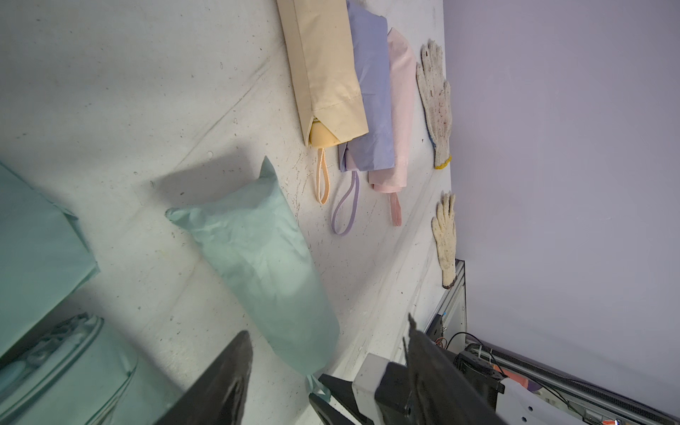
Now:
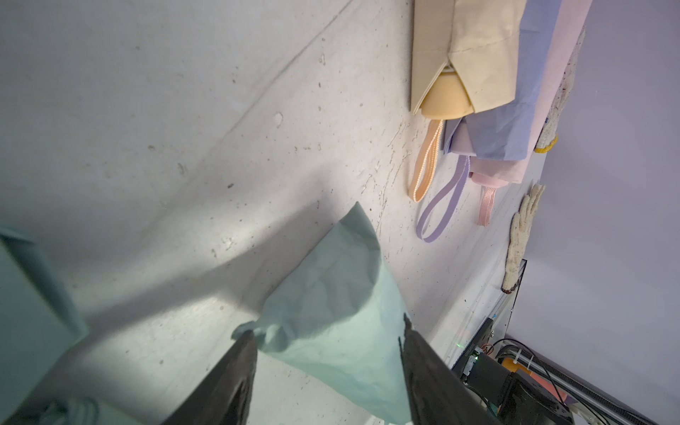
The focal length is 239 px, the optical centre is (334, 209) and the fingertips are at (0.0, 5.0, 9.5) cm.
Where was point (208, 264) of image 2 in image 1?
[169, 242]
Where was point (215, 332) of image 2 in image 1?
[176, 291]
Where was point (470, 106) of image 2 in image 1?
[336, 138]
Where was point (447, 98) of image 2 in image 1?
[321, 135]
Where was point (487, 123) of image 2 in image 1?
[360, 148]
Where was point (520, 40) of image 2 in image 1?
[363, 99]
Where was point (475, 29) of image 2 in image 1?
[322, 98]
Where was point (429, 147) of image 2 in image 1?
[320, 165]
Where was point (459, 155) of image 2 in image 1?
[352, 171]
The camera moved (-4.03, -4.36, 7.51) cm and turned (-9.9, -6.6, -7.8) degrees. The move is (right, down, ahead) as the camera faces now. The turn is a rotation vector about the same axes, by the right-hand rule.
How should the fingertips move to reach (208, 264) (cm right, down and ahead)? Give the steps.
In image 1: (169, 242)
Lens distortion: small
Corrected for the turn = (169, 242) rotated by (9.9, 6.6, 7.8) degrees = (207, 180)
Shift in y = 180 - 264 = -84 px
Pixels from centre = 180 - 209 = -29 px
Depth = (focal length * move down - pixels from centre * move ahead) / shift = (239 * (-4.36) - (-29) * 7.51) / (-84) = (-1042.04 - (-217.79)) / (-84) = -824.25 / (-84) = 9.8 cm
Right of the camera: about -5.2 cm
Down from the camera: about 2.1 cm
Offset = (right, down, depth) - fingertips = (-5.2, 2.1, 9.8) - (0.0, 5.0, 9.5) = (-5.2, -2.9, 0.3) cm
Between the fingers? no
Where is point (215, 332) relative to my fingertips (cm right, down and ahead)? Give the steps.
In image 1: (176, 291)
Lens distortion: small
Corrected for the turn = (176, 291) rotated by (9.9, 6.6, 7.8) degrees = (211, 225)
Shift in y = 225 - 332 = -107 px
Pixels from centre = 225 - 209 = 16 px
Depth = (focal length * move down - pixels from centre * move ahead) / shift = (239 * (-4.36) - 16 * 7.51) / (-107) = (-1042.04 - 120.16) / (-107) = -1162.2 / (-107) = 10.9 cm
Right of the camera: about -5.5 cm
Down from the camera: about 5.2 cm
Offset = (right, down, depth) - fingertips = (-5.5, 5.2, 10.9) - (0.0, 5.0, 9.5) = (-5.5, 0.2, 1.4) cm
Between the fingers? no
